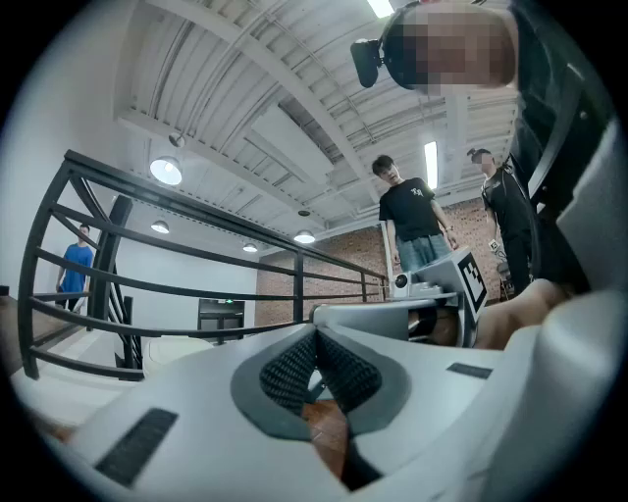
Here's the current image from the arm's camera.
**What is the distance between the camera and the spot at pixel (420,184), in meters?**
1.063 m

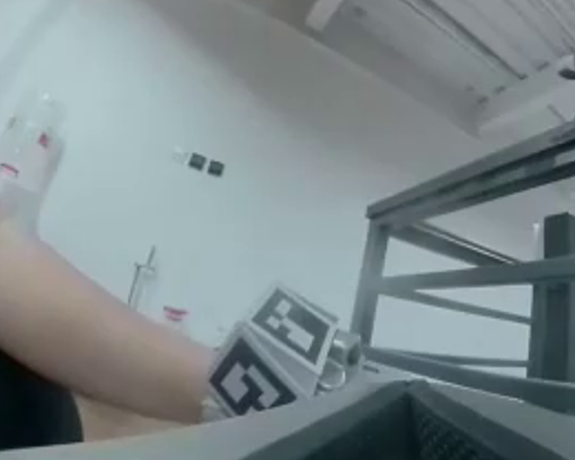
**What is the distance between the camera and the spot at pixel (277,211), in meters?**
2.451 m

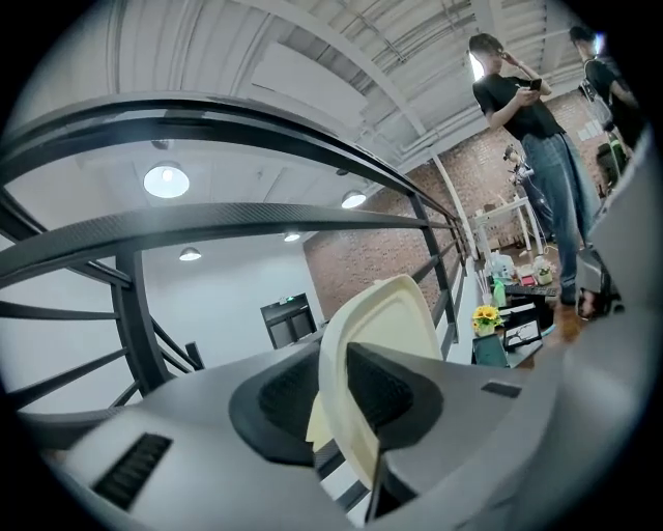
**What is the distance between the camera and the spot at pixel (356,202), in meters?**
3.375 m

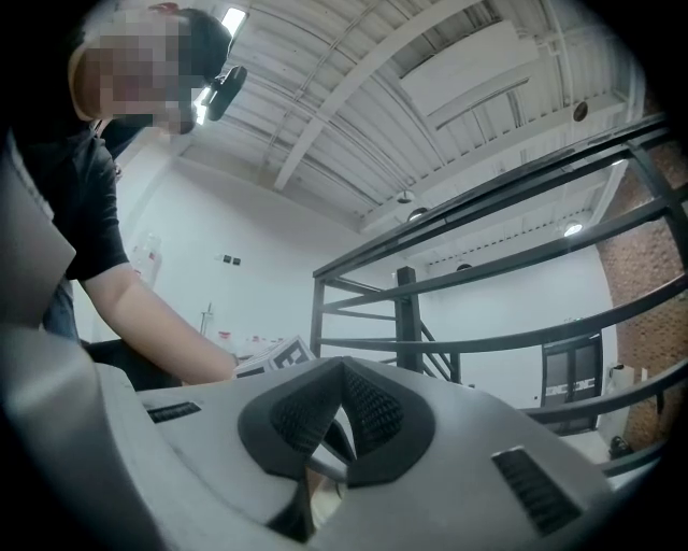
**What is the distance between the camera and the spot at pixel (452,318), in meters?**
4.398 m

